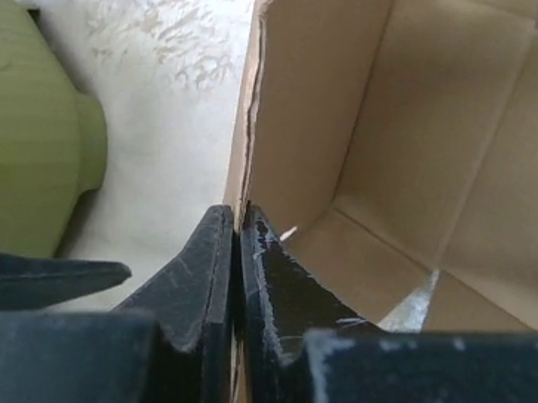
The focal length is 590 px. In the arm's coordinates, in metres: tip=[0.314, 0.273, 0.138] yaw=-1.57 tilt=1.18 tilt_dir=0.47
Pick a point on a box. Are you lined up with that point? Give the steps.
Box: pixel (483, 154)
Going straight down, the gripper lands at: (462, 213)
Gap right in the image ~ 0.011 m
Gap up in the image ~ 0.023 m
Image right, in the arm's axes = (cos(yaw), sin(yaw)) = (cos(-1.57), sin(-1.57)) = (0.001, -1.000)
Image up, in the arm's axes = (-sin(yaw), cos(yaw)) = (1.000, 0.001)
Move = gap right * image right + gap up * image up = 0.011 * (0.001, -1.000) + 0.023 * (1.000, 0.001) = (0.023, -0.011) m
Goal = tip + move = (0.314, 0.273) + (0.023, -0.011) = (0.337, 0.262) m
Distance to move = sqrt(0.023**2 + (-0.011)**2) = 0.025 m
Lined up (within 0.02 m)? 0.025 >= 0.02, so no
